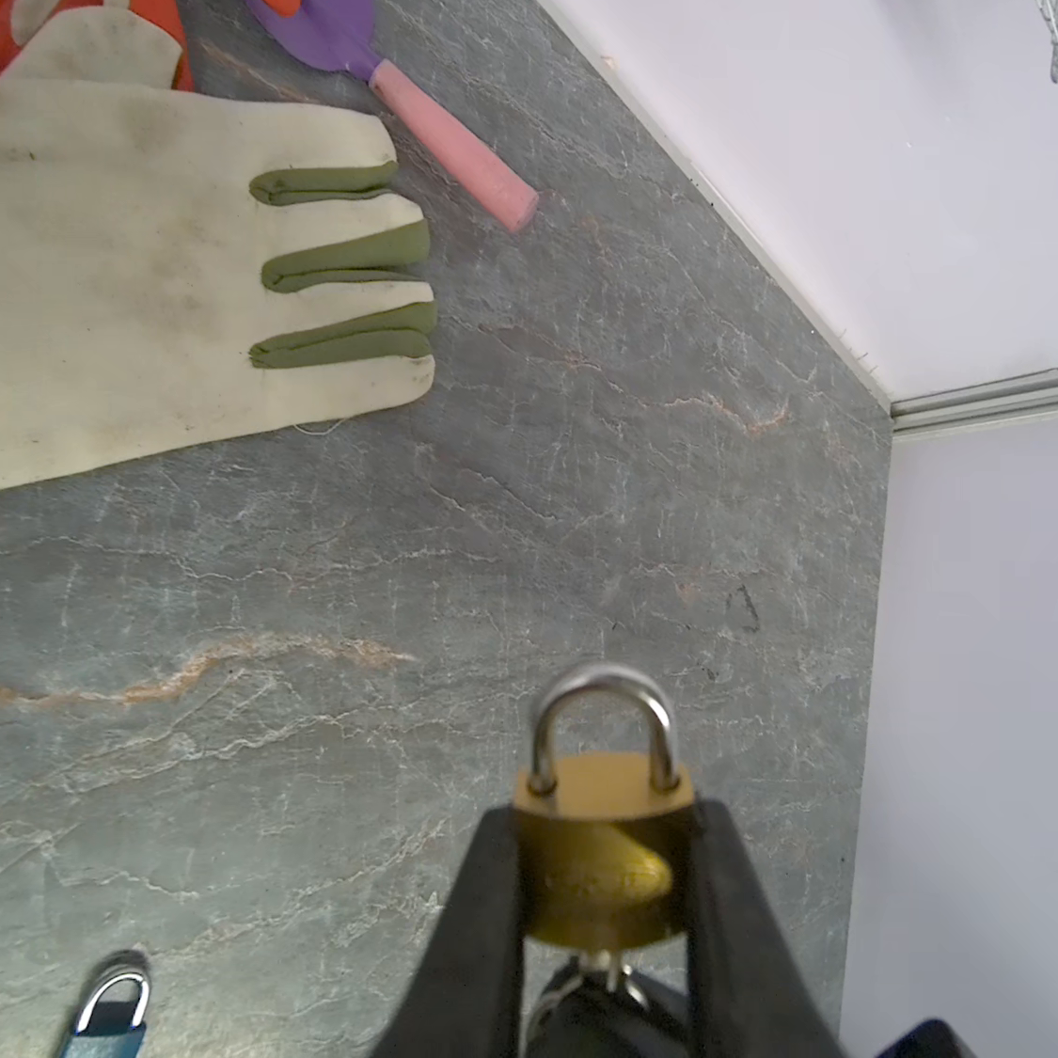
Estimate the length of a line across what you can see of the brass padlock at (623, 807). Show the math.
Actual span ≈ 2.4 cm
Endpoints: (514, 807), (691, 807)
Span in the image = 691 - 514 = 177 px
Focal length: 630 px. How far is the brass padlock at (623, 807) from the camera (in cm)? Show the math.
Distance from the camera = focal length × actual span / span in the image = 630 × 2.4 / 177 = 8.5 cm
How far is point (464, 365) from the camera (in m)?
0.365
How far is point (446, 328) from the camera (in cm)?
35.9
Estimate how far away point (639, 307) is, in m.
0.471
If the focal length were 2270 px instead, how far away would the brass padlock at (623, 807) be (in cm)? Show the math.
Distance from the camera = focal length × actual span / span in the image = 2270 × 2.4 / 177 = 30.8 cm
